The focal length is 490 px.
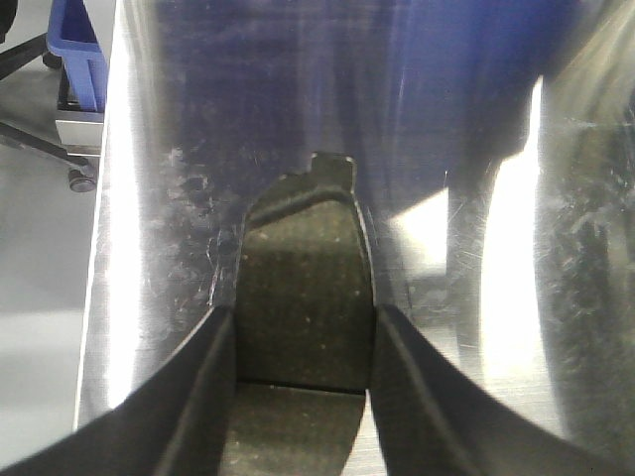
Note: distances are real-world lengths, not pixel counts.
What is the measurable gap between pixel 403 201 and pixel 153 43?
20.3 cm

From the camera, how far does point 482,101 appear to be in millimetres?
354

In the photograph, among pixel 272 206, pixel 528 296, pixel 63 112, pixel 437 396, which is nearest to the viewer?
pixel 437 396

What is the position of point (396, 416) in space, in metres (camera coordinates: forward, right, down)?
(0.085, 0.015, 0.034)

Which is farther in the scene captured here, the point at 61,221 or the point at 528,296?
the point at 61,221

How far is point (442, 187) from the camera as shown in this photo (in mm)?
318

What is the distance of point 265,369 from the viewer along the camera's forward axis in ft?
0.271

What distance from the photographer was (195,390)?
0.080 metres

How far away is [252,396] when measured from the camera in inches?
3.22

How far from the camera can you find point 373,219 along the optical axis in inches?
11.93

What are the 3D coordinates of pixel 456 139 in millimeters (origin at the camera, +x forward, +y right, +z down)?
(337, 103, -54)

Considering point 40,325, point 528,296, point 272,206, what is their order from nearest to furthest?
point 272,206, point 528,296, point 40,325

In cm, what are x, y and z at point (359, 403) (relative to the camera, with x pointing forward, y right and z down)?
(8.4, 0.9, 3.1)

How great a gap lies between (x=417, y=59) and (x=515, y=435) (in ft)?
1.091

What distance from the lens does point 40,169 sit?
3.412 ft

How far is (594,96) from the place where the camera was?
37.1 centimetres

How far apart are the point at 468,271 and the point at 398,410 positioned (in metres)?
0.225

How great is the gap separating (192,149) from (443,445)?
268mm

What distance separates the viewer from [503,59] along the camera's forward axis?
14.74 inches

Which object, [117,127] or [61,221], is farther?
[61,221]

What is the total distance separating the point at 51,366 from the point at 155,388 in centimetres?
96.6

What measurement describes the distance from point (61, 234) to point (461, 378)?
1.047m

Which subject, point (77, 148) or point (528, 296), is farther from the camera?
point (77, 148)
